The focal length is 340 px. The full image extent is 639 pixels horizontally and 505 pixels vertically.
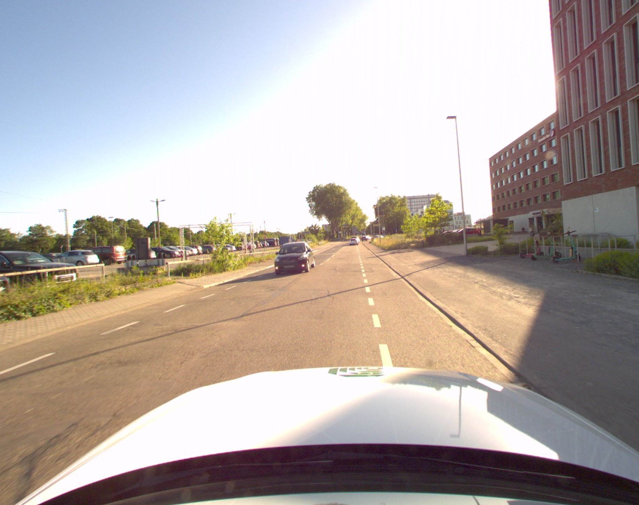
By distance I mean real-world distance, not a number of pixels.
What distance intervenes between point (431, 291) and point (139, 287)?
10.6 m

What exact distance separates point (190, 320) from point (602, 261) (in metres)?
10.9

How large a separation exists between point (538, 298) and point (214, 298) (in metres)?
8.18

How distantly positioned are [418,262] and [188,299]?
11.6m

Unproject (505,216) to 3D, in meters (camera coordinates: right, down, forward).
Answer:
(38.34, -7.26, 65.46)

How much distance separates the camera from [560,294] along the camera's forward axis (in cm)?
685

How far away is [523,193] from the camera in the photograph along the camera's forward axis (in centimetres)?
6678

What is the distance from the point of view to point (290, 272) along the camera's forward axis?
634 inches

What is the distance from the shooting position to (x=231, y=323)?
6394mm

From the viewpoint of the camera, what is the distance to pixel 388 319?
6.32 meters

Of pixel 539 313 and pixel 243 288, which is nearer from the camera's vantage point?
pixel 539 313

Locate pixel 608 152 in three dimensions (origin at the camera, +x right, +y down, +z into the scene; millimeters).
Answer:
(14530, -4917, 15359)

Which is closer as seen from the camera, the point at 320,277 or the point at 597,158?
the point at 320,277

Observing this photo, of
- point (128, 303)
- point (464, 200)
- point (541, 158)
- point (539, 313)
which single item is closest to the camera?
point (539, 313)

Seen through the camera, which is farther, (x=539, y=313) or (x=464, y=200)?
(x=464, y=200)

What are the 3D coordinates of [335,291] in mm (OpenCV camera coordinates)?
(502, 1085, 9587)

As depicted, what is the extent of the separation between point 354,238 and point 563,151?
5027 centimetres

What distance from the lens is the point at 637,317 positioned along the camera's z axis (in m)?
4.87

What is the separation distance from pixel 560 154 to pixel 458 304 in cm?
1852

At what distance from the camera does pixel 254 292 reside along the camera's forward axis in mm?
10190

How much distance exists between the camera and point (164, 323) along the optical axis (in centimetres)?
693

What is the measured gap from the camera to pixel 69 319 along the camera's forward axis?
837cm

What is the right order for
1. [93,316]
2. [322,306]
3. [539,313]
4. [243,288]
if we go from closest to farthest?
1. [539,313]
2. [322,306]
3. [93,316]
4. [243,288]
